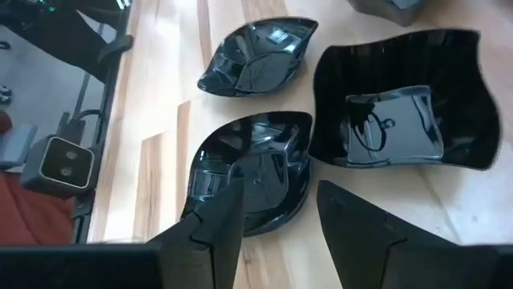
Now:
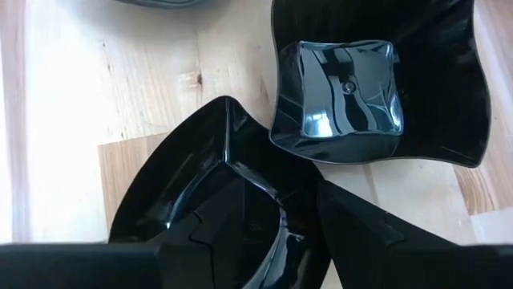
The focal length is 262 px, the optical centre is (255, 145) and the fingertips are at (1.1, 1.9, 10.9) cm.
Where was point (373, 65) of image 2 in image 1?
[412, 104]
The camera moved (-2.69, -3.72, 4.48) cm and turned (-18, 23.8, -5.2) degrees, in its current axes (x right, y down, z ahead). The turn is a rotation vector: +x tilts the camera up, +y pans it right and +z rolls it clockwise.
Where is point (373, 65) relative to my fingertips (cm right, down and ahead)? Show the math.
In image 1: (412, 104)
Lens distortion: small
Corrected for the turn = (412, 104) rotated by (18, -23.8, 5.2) degrees = (301, 34)
Disparity in x = 301 - 373 = -72 px
Pixels from centre = 301 - 255 = 46 px
Depth = (focal length * move right - pixels from centre * move ahead) / disparity = (262 * (-2.69) - 46 * 4.48) / (-72) = (-704.78 - 206.08) / (-72) = -910.86 / (-72) = 12.7 cm
Right of the camera = (x - centre x) * depth / focal length = (373 - 255) * 12.7 / 262 = 5.7 cm
Down from the camera = (y - centre y) * depth / focal length = (65 - 145) * 12.7 / 262 = -3.9 cm
From the fingertips = (right, down, depth) - fingertips = (5.7, -3.9, 12.7) - (1.1, 1.9, 10.9) = (4.6, -5.8, 1.8) cm
Would closing now pinch that exact spot? no
